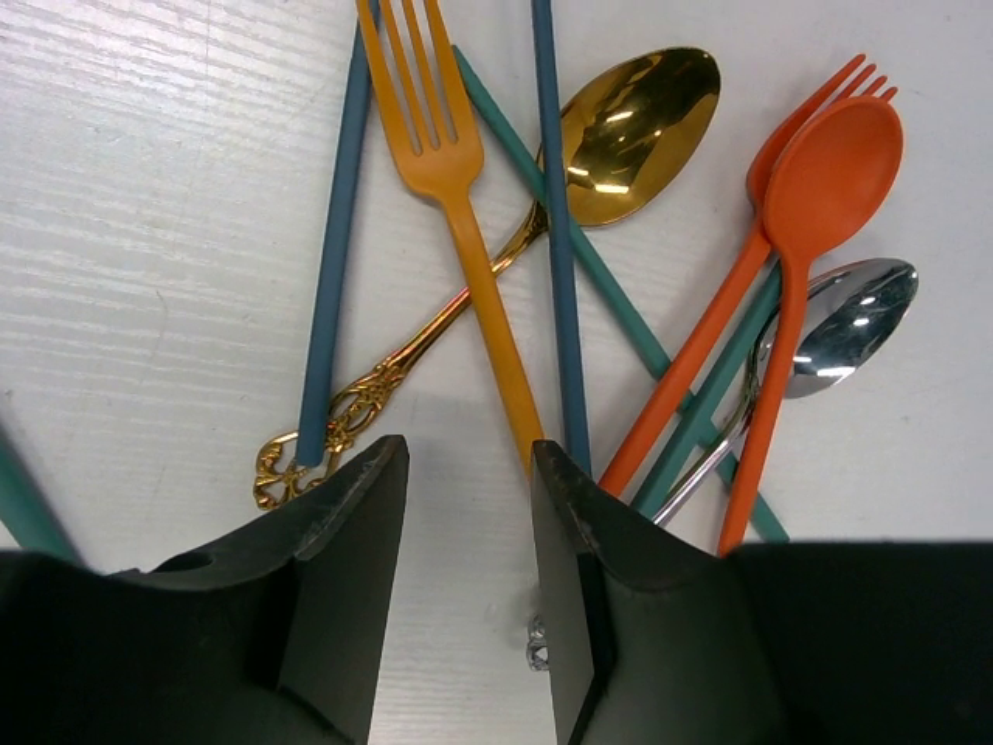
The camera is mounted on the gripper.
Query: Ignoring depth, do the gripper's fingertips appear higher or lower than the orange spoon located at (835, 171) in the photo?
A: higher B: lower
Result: B
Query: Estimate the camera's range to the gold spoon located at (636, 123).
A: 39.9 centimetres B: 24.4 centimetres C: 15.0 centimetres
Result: C
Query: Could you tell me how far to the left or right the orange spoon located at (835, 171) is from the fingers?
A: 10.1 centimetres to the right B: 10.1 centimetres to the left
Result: A
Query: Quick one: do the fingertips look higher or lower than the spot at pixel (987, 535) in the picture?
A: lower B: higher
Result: B
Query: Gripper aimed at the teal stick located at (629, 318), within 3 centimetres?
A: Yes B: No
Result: B
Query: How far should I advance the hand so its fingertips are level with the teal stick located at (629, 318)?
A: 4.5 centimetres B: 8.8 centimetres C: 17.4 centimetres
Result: A
